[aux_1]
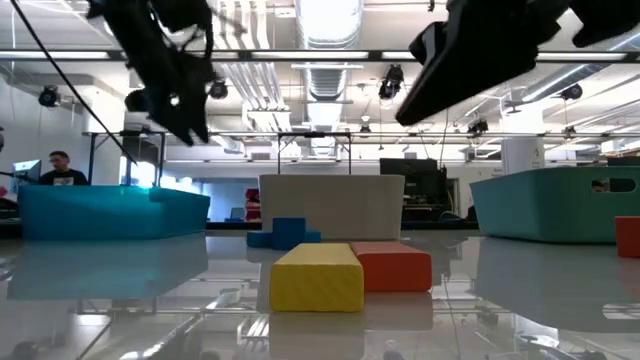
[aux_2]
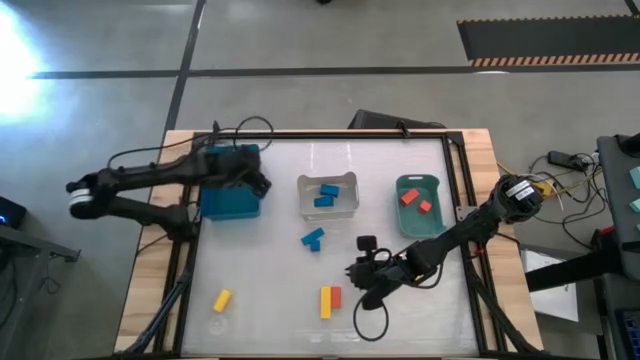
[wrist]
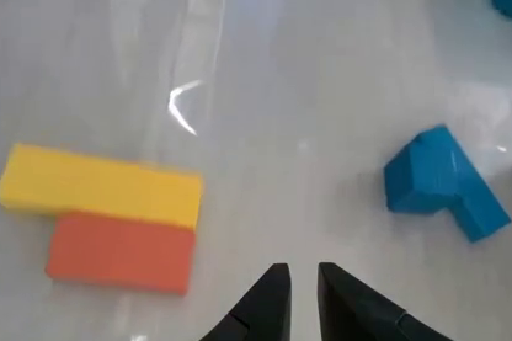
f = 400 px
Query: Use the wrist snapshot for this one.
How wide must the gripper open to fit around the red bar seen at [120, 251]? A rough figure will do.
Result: Approximately 0.03 m.
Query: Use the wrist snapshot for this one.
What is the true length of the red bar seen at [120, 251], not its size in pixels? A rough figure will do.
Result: Approximately 0.06 m.
